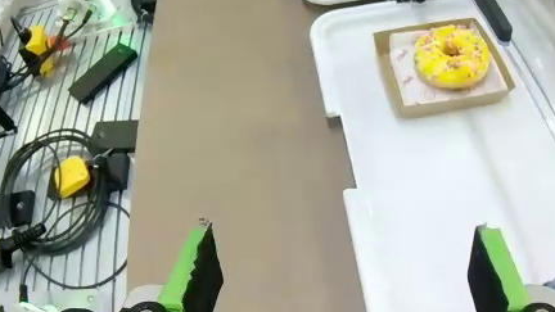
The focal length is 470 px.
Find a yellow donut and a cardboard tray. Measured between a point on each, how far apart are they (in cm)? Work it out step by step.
Yellow donut: at (452, 58), depth ≈ 53.6 cm
Cardboard tray: at (466, 100), depth ≈ 51.5 cm
Gap in the image plane ≈ 5.2 cm
Depth gap = 53.6 − 51.5 = 2.1 cm
Straight-line distance = √(gap in the image plane² + depth gap²) = √(5.2² + 2.1²) = 5.6 cm
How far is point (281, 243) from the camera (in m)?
0.45
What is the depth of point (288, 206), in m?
0.48
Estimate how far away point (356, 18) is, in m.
0.62
